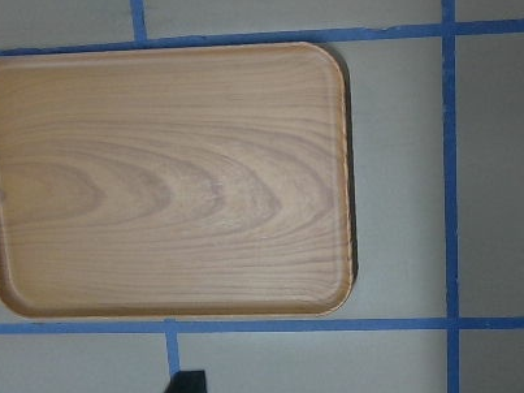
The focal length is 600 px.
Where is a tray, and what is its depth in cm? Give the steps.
Pixel: (159, 184)
Opposite edges: (154, 51), (167, 315)
Apparent span = √((167 - 154)² + (315 - 51)²) = 264 px
Physical span ≈ 22.3 cm
Distance = focal length × physical span / apparent span = 600 × 22.3 / 264 = 50.7 cm
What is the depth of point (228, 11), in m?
0.468
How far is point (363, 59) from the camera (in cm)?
46.7
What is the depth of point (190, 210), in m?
0.498
